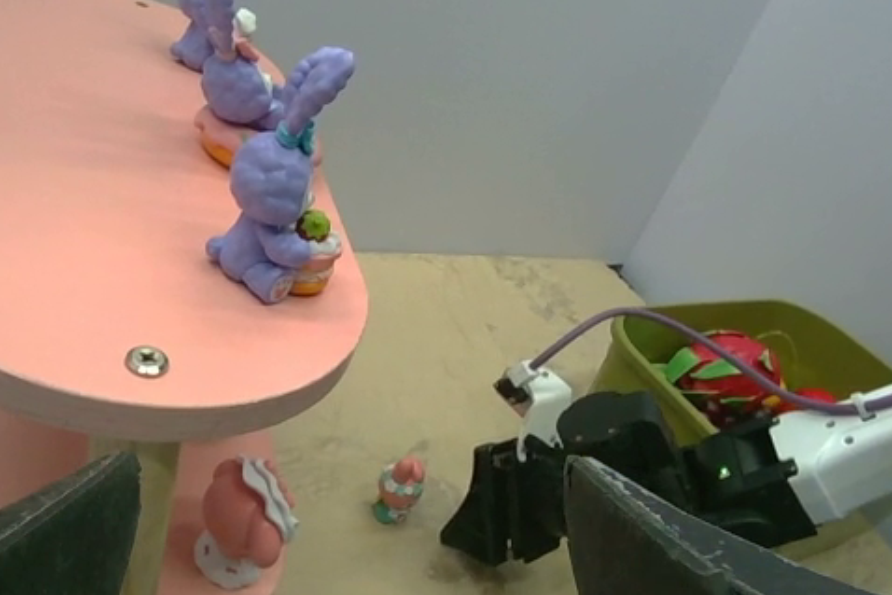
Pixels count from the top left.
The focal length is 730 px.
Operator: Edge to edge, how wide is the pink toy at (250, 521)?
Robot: 4.3 cm
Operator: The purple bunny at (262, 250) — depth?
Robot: 26.5 cm
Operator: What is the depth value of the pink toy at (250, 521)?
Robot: 33.2 cm
